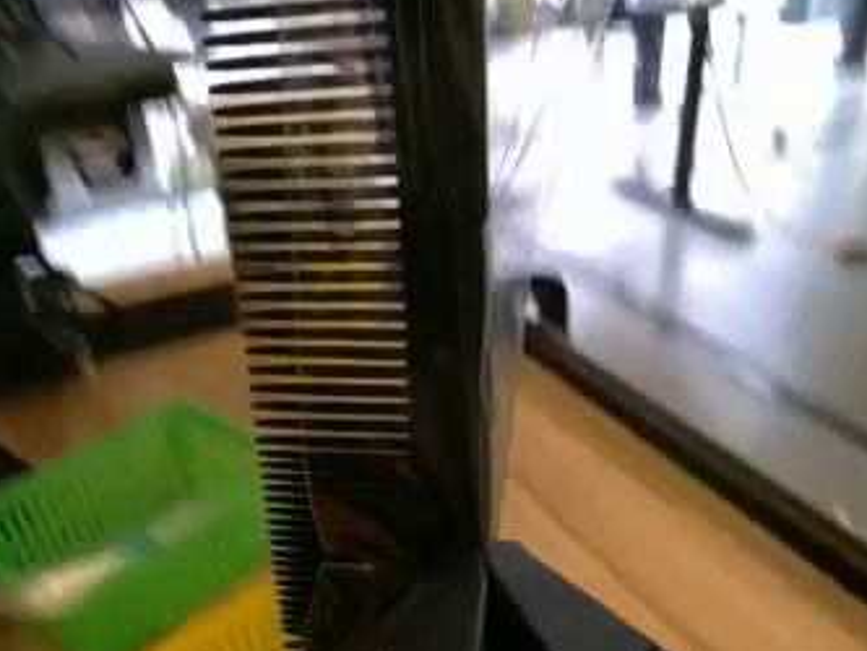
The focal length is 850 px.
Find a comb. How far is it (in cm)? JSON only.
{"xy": [339, 35], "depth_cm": 9.0}
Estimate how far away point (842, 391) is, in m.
2.087
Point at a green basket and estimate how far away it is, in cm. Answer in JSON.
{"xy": [167, 475], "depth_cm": 53.3}
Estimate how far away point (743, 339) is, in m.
2.329
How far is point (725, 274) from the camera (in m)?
2.690
